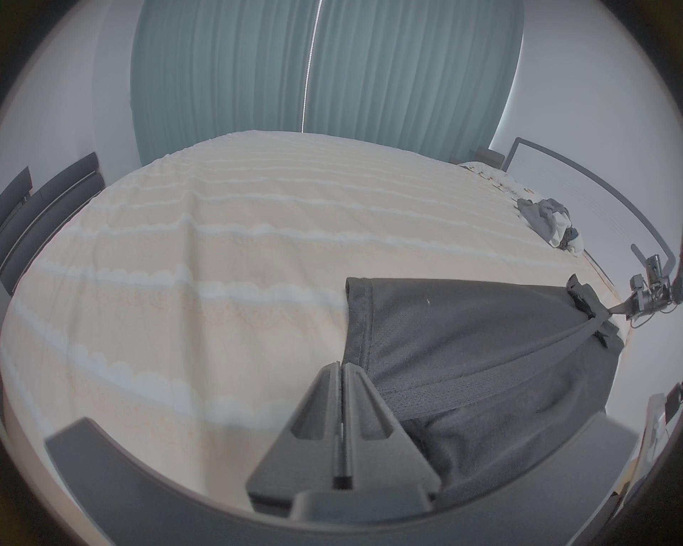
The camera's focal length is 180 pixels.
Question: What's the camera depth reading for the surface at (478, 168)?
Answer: The range from the camera to the surface at (478, 168) is 105.8cm.

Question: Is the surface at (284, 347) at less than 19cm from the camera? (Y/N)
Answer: Y.

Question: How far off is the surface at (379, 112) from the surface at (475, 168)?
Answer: distance from the surface at (475, 168) to the surface at (379, 112) is roughly 86.3cm

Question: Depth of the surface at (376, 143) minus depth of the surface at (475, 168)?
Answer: The depth of the surface at (376, 143) exceeds that of the surface at (475, 168) by 26.7cm.

